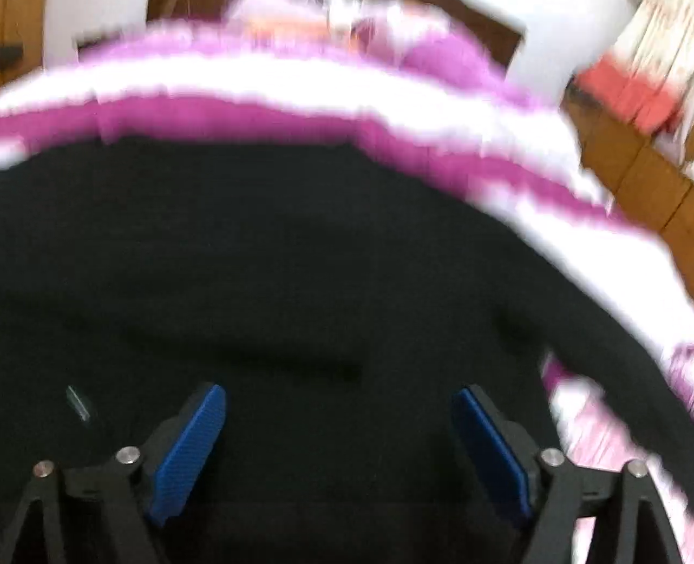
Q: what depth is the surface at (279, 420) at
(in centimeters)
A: 12.0 centimeters
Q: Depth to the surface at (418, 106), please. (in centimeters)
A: 43.5 centimeters
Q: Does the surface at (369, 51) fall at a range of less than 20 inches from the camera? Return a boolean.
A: false
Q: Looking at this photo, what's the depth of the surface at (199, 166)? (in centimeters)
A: 21.8 centimeters
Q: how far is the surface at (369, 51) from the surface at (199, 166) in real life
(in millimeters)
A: 847 millimeters
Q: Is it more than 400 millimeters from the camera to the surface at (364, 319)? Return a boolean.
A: false
